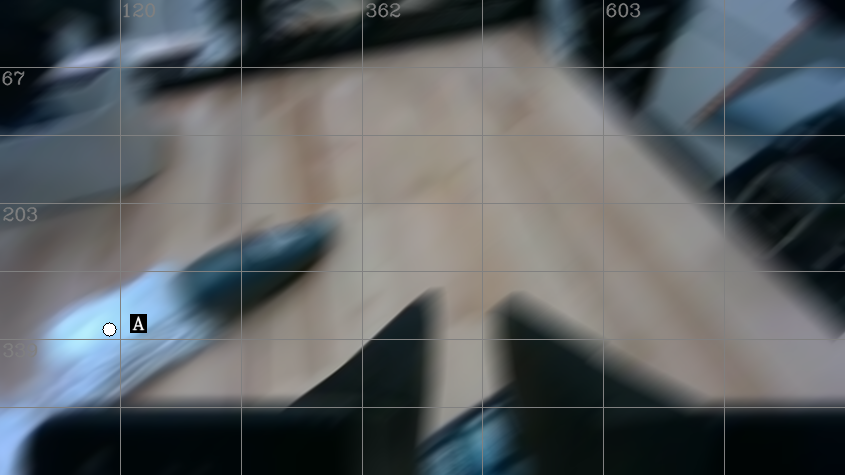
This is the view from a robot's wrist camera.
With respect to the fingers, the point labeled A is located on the left.
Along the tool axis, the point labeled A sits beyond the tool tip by 14.4 cm.
